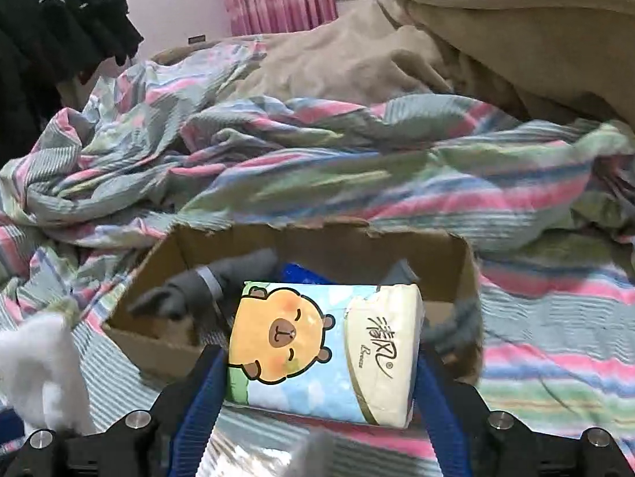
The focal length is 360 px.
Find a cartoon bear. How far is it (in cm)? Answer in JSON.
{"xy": [277, 337], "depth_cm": 11.4}
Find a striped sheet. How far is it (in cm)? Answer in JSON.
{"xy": [71, 215], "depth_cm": 36.5}
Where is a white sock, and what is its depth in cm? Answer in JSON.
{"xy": [36, 361], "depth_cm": 11.0}
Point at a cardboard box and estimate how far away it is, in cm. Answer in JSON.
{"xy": [344, 251], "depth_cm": 27.8}
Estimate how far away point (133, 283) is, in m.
0.26
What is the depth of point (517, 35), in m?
0.22
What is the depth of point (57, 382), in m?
0.11
